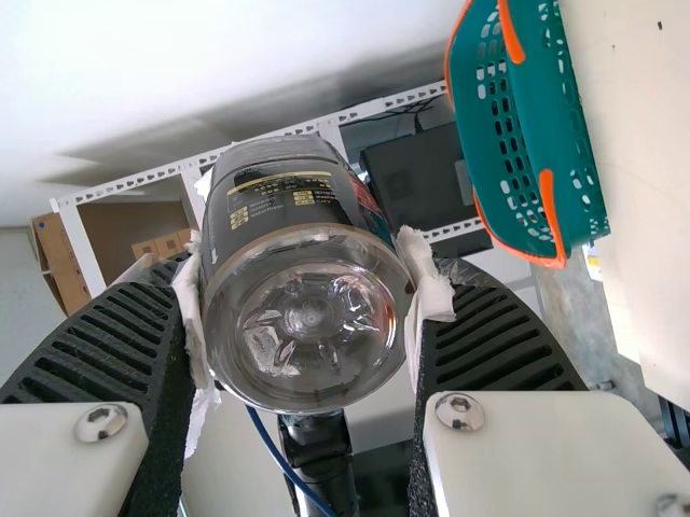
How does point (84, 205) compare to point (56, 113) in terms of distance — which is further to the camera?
point (84, 205)

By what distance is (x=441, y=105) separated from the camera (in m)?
1.19

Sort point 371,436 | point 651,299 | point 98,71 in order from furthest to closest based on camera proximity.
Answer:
point 371,436 → point 98,71 → point 651,299

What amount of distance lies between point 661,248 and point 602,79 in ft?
0.59

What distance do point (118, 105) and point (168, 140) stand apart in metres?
0.37

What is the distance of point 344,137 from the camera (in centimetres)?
120.3

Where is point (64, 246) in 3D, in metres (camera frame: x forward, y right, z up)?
(1.308, -0.879, 0.039)

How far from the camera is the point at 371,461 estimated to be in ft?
8.18

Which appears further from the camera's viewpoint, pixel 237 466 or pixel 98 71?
pixel 237 466

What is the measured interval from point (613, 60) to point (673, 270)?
0.21m

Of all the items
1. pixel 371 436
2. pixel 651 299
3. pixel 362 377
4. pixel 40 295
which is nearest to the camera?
pixel 362 377

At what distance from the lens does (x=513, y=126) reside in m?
0.70

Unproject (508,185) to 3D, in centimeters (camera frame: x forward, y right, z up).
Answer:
(73.3, 28.1, 12.6)

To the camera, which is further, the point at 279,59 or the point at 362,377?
the point at 279,59

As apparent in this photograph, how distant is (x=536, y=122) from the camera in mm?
476

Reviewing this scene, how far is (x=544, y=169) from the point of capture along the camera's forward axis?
0.48 metres

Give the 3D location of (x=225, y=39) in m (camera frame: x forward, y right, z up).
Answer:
(0.737, -0.211, 0.385)

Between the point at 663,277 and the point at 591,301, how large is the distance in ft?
6.02

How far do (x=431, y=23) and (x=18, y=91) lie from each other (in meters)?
0.81

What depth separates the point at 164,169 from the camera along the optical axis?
3.647ft

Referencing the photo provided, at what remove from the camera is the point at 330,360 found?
4.45 inches

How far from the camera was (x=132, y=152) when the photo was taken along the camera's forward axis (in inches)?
50.86

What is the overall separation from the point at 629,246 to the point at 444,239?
663 mm
